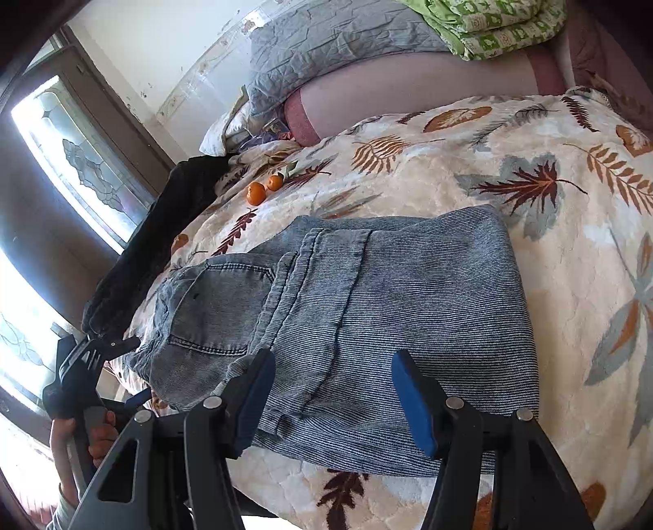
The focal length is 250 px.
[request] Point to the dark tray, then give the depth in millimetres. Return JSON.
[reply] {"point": null, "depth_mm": null}
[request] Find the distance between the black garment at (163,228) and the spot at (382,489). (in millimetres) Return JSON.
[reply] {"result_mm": 719}
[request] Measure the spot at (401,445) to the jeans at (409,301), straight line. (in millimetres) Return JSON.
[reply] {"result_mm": 87}
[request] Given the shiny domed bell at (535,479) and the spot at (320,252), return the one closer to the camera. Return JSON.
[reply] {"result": null}
